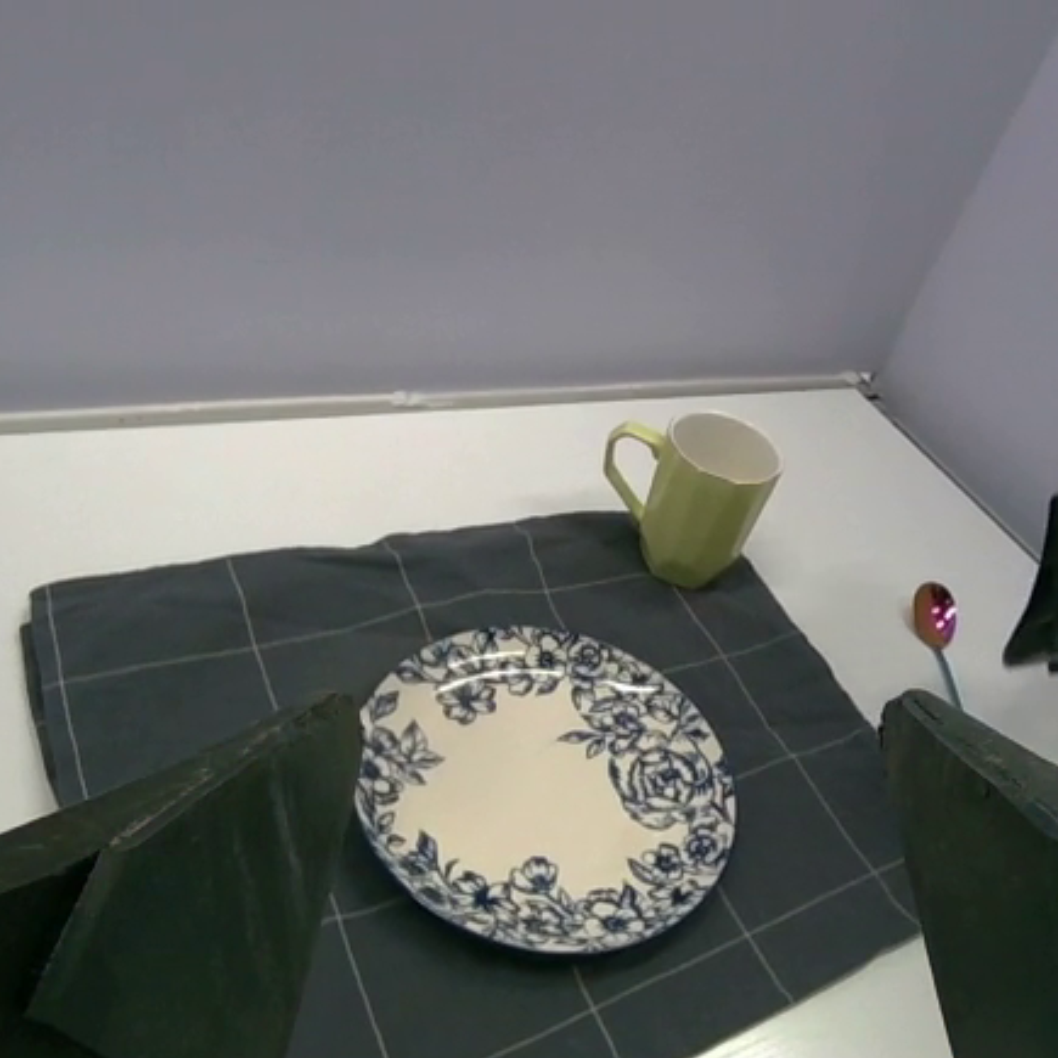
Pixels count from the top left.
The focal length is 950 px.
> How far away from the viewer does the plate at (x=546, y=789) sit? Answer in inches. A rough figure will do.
21
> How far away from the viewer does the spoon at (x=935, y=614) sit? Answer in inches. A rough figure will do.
29
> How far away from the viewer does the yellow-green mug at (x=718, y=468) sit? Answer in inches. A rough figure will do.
26
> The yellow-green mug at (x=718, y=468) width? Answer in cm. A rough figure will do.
11
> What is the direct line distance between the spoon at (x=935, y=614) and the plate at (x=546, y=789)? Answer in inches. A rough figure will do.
14
